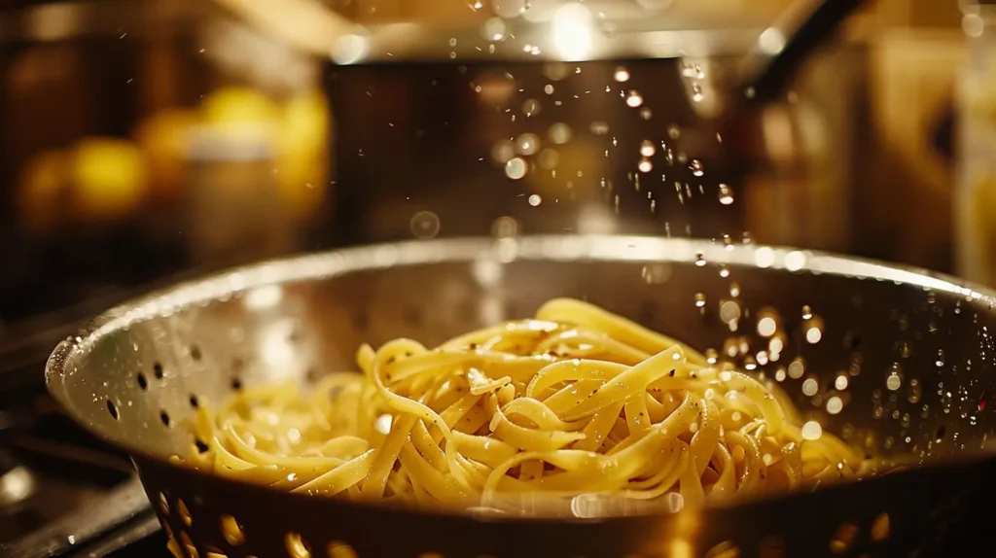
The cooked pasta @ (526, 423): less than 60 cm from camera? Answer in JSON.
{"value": true}
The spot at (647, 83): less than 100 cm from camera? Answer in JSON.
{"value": true}
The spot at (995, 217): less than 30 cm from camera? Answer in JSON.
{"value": false}
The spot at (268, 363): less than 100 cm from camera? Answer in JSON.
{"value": true}
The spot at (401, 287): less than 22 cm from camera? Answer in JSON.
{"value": false}
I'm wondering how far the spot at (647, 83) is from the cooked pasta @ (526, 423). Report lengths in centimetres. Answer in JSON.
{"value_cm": 20.8}
